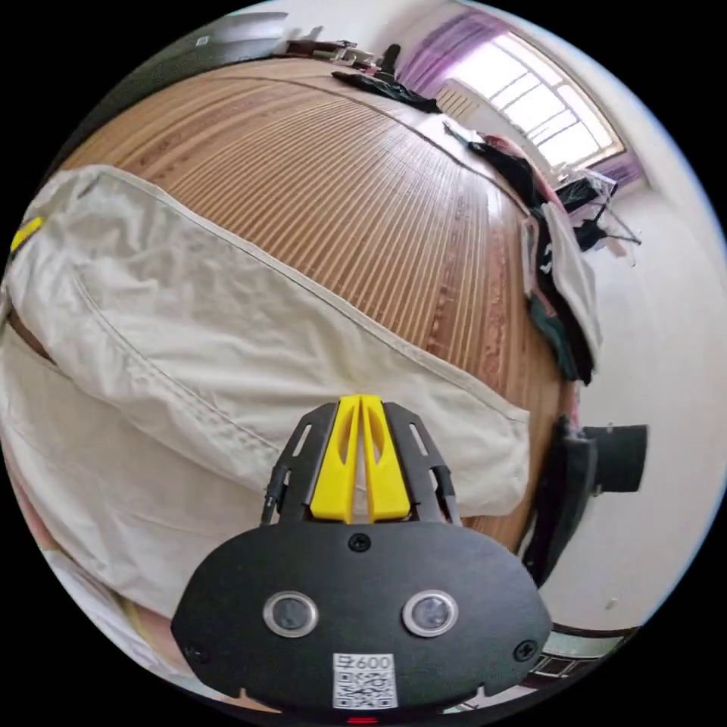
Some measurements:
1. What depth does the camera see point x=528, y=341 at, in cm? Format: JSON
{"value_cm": 37.5}
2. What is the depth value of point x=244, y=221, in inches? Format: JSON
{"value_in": 7.8}
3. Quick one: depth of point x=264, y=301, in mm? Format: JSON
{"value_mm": 180}
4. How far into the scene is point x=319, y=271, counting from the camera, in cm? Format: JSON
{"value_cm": 23.0}
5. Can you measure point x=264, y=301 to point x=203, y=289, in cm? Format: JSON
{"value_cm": 6.3}
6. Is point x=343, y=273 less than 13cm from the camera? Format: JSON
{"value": false}
